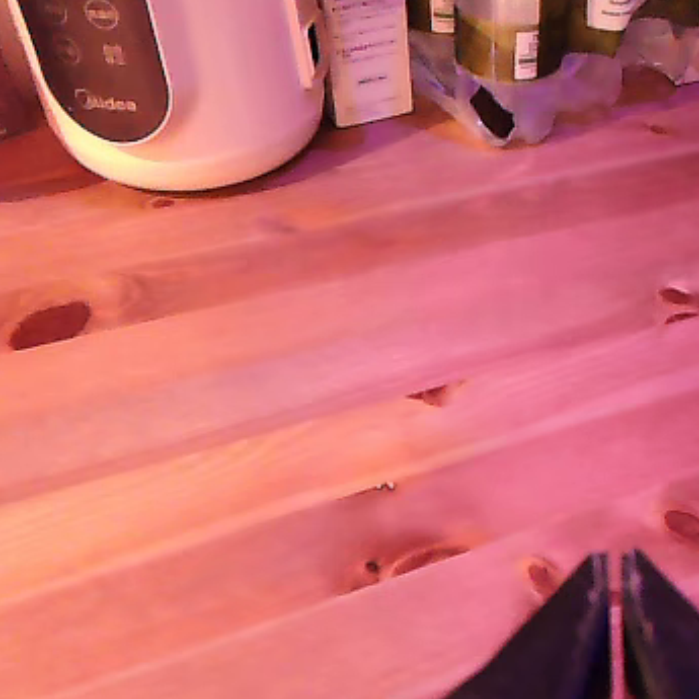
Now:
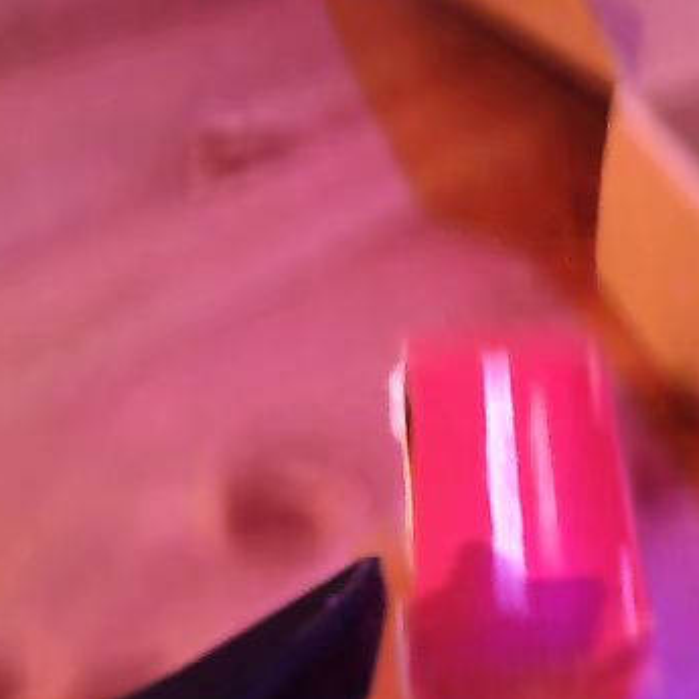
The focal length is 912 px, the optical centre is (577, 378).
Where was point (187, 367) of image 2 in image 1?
[647, 435]
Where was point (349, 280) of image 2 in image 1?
out of view
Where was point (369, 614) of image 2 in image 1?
on the gripper
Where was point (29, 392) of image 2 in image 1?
[562, 428]
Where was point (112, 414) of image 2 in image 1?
[606, 452]
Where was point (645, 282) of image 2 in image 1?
out of view
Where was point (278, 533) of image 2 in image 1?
[692, 545]
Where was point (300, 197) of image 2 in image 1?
out of view
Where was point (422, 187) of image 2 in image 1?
out of view
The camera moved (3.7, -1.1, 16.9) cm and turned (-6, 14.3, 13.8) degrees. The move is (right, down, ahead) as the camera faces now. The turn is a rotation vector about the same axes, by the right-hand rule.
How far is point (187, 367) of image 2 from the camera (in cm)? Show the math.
Same point in image 1: (647, 435)
Lens distortion: small
With the camera's turn undone = (647, 435) rotated by (6, -14.3, -13.8) degrees = (420, 349)
Disparity in x = 420 - 187 = 233 px
Pixels from centre = 420 - 577 = -157 px
Depth = (focal length · move right - pixels from centre · move ahead) / disparity = (912 · 3.7 - (-157) · 16.9) / 233 = (3374.4 - (-2653.3)) / 233 = 6027.7 / 233 = 25.9 cm
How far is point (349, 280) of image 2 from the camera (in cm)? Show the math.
Same point in image 1: out of view, so can't triangulate
Depth ≈ 29.0 cm
